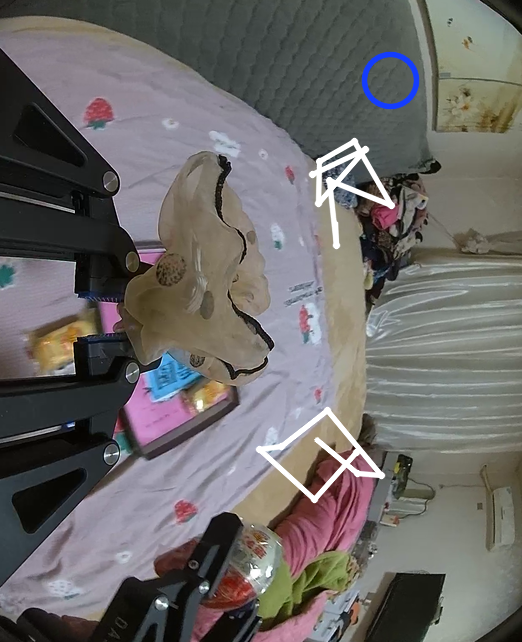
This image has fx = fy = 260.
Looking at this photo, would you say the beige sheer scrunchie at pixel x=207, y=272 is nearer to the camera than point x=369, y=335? Yes.
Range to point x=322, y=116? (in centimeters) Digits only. 70.7
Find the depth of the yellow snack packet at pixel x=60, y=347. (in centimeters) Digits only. 23.4
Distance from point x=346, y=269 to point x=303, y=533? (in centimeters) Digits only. 112.0
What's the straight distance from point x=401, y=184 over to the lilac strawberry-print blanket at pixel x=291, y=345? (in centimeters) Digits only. 152.8
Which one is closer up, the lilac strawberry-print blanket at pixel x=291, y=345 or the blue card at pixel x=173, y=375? blue card
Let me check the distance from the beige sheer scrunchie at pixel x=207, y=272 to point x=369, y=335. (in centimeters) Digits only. 241.7
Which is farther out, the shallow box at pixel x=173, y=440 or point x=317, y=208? point x=317, y=208
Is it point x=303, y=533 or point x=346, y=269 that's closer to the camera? point x=303, y=533
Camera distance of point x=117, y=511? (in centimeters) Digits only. 27.4
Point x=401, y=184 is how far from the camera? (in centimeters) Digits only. 144.1
